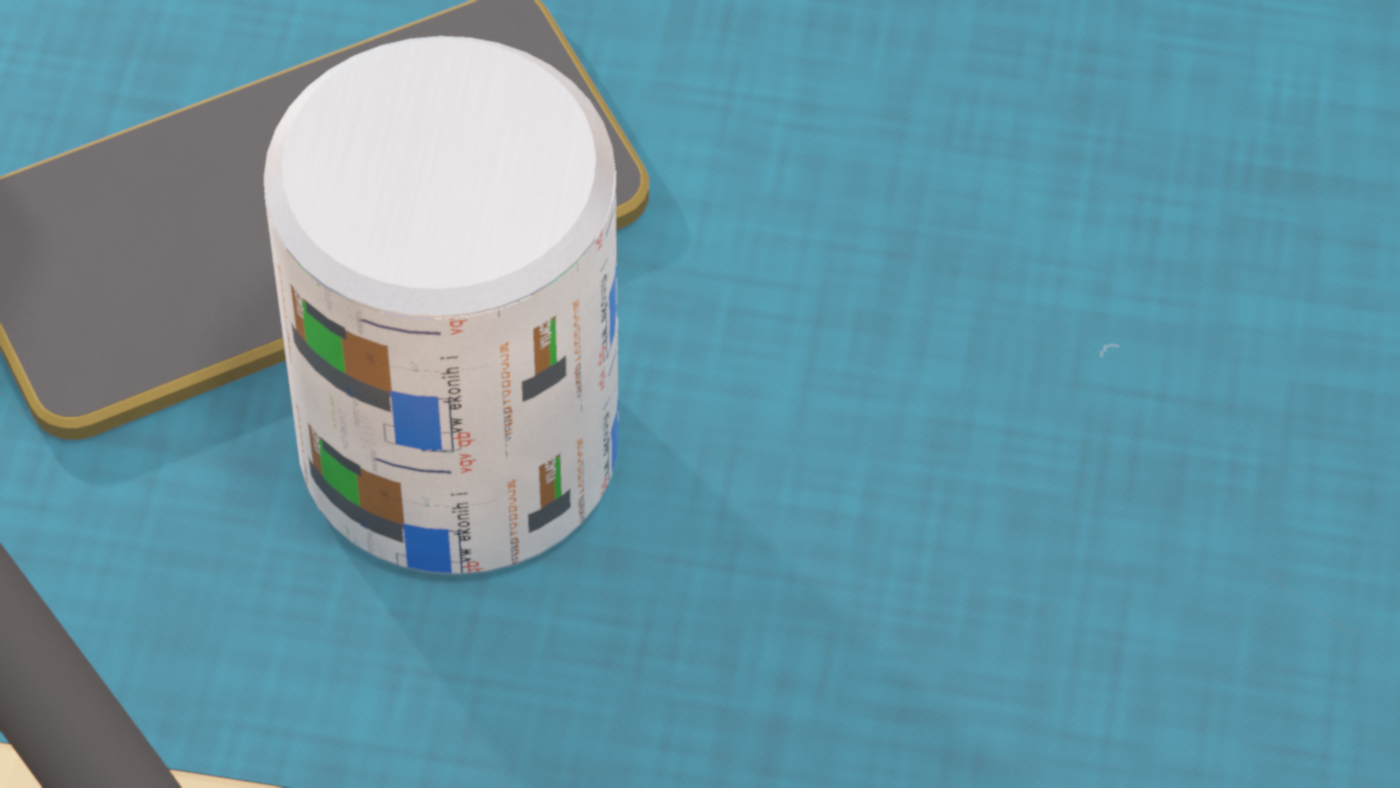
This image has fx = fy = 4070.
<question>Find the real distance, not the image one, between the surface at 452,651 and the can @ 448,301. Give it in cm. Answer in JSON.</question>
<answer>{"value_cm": 11.0}</answer>
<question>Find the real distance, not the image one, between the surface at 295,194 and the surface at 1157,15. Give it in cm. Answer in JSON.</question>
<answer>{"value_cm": 26.9}</answer>
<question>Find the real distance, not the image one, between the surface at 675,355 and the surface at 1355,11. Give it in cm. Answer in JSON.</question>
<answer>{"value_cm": 20.1}</answer>
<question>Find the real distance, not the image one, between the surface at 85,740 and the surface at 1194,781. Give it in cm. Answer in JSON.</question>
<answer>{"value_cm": 25.9}</answer>
